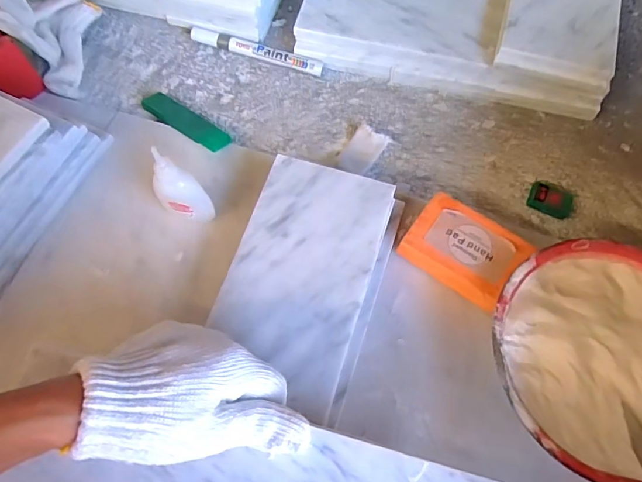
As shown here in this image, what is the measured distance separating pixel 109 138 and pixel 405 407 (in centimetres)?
35.3

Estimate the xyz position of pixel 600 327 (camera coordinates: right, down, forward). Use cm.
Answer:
(20.0, 6.2, 33.5)

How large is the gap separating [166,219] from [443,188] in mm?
255

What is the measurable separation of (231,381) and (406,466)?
115 millimetres

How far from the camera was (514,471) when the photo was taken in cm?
33.5

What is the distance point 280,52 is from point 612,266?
0.37 metres

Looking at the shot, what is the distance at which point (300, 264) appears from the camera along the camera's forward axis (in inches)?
14.06

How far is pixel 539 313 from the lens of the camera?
338mm

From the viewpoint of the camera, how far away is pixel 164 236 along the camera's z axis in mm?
404

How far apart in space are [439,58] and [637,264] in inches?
10.06

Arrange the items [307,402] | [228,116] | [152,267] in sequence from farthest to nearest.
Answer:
[228,116] → [152,267] → [307,402]

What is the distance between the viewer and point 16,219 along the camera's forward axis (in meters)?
0.38

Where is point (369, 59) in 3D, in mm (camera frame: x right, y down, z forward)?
(50, -186, 481)

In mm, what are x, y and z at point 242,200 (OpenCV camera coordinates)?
(-71, -37, 422)

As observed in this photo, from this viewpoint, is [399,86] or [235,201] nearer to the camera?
[235,201]

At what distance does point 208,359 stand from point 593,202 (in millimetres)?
376

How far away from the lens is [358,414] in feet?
1.14

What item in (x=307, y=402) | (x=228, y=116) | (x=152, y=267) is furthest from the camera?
(x=228, y=116)

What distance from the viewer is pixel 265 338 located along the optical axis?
332mm

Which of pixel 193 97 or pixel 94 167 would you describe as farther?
pixel 193 97

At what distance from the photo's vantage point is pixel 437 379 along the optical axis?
1.188ft

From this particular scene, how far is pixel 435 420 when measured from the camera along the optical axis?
35.0cm

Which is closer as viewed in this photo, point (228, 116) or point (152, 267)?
point (152, 267)
